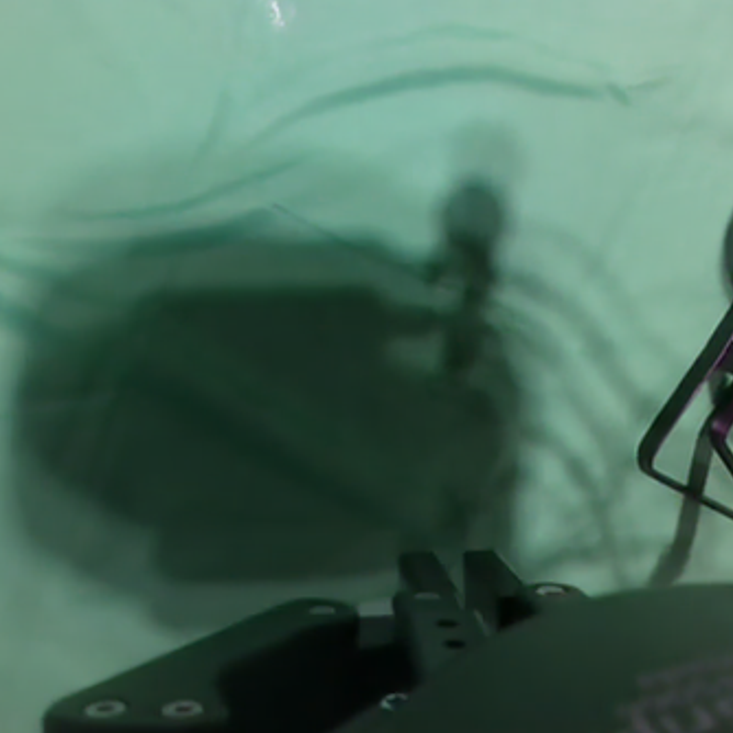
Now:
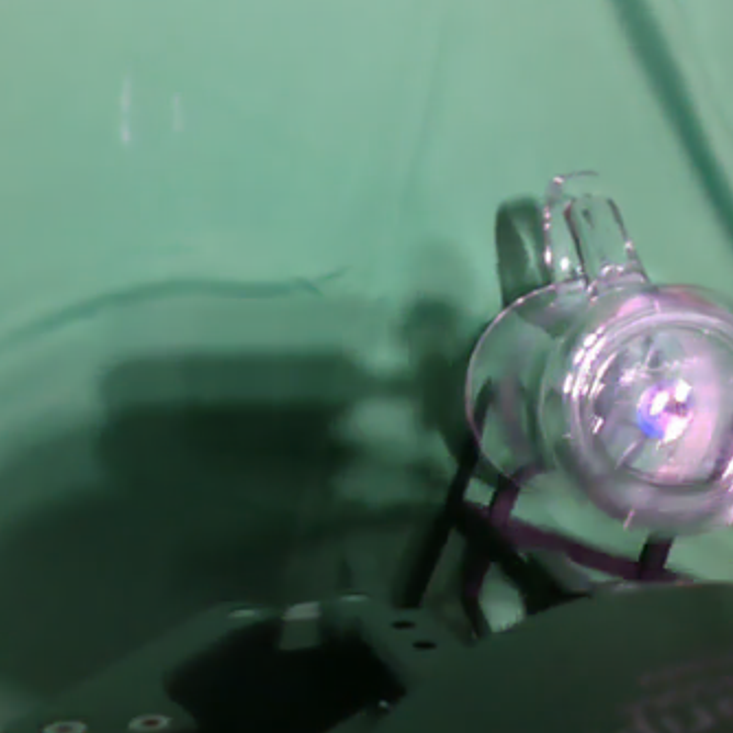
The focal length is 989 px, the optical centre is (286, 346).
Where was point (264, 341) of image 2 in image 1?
[564, 144]
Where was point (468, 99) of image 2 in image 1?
out of view
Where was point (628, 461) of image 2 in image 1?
out of view
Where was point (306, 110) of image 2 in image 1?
out of view
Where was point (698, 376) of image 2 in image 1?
out of view
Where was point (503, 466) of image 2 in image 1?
out of view
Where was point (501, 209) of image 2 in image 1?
out of view
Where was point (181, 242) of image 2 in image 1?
[502, 26]
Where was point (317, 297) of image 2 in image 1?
[627, 106]
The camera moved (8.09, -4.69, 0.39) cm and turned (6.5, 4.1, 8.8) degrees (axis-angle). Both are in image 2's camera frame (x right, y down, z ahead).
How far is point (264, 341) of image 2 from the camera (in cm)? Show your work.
In image 1: (564, 144)
Lens distortion: small
Without the rotation = (564, 144) rotated by (-6.5, -4.1, -8.8) degrees = (461, 227)
Parallax in x = 461 − 264 = 197 px
Pixels from centre = 461 − 286 = 175 px
Depth = (focal length × move right − pixels from centre × move ahead) ÷ parallax = (989 × 8.09 − 175 × 0.39) ÷ 197 = (8001.01 − 68.25) ÷ 197 = 7932.76 ÷ 197 = 40.3 cm
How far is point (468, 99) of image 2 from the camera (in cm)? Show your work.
In image 1: out of view, so can't triangulate
Estimated depth ≈ 40.9 cm
